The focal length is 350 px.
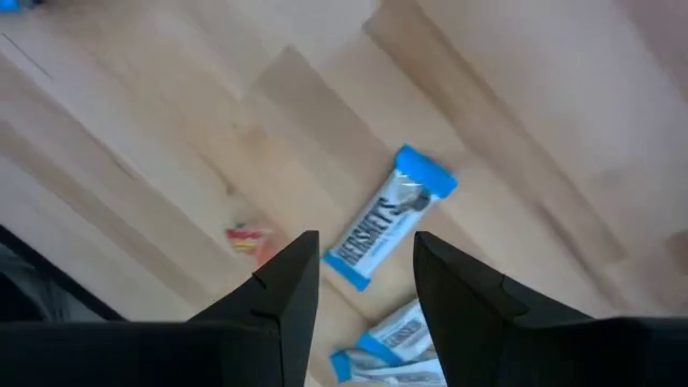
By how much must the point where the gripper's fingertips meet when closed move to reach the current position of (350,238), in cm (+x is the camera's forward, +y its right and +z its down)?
(10.0, -0.5, 1.0)

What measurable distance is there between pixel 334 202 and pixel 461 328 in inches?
5.37

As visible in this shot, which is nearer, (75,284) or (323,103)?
(323,103)

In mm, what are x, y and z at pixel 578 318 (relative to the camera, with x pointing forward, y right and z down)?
(60, 41, 22)

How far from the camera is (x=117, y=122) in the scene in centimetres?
21.3

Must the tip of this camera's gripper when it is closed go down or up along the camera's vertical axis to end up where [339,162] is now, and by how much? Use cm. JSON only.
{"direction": "up", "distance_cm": 3.4}

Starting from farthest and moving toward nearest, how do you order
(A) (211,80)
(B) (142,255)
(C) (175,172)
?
(B) (142,255) > (C) (175,172) > (A) (211,80)

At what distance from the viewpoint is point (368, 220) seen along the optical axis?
0.657 ft

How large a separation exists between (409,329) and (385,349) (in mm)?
27

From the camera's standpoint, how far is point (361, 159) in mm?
192

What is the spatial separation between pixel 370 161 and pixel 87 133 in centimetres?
18.1

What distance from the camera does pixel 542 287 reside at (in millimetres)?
204

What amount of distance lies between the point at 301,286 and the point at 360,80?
0.126m

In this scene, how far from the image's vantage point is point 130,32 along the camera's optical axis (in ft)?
0.610

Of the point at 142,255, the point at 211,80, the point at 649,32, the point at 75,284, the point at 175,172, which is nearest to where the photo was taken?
the point at 649,32

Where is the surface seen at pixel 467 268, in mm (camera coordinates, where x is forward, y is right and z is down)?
(80, 29, 18)

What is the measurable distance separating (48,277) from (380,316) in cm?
27.8

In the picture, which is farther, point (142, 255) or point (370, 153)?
point (142, 255)

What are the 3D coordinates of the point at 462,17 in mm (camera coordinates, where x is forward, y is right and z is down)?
(152, 53, -76)

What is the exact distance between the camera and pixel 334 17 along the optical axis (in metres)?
0.163

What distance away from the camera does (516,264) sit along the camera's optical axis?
201 mm

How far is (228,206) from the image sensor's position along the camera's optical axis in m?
0.224

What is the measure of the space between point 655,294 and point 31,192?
0.408 m

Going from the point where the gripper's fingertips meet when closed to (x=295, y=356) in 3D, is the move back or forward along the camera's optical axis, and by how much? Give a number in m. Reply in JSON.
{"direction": "back", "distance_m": 0.038}

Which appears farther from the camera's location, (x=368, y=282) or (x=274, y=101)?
(x=368, y=282)

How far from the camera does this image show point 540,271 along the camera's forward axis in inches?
7.87

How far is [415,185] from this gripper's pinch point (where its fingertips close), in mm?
83
